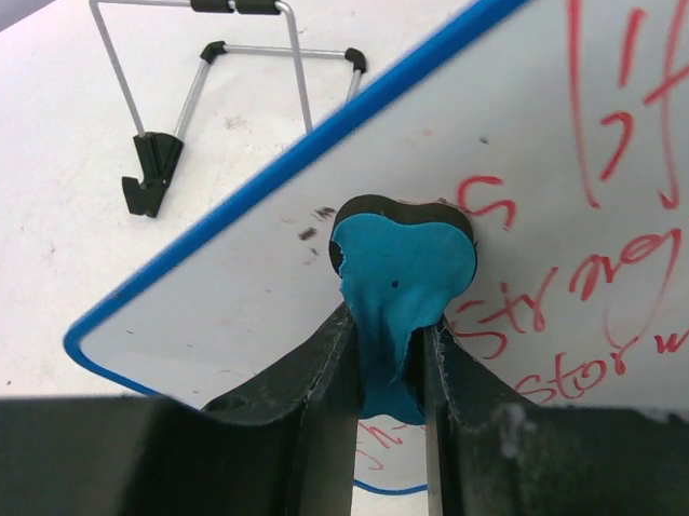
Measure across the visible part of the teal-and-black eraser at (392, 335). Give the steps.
True size ≈ 6.1 cm
Opposite edges: (382, 415), (409, 204)
Apparent size = √((409 - 382)² + (415 - 204)²) = 213 px
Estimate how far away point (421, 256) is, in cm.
12.2
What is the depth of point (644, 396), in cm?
19.6
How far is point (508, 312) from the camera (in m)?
0.159
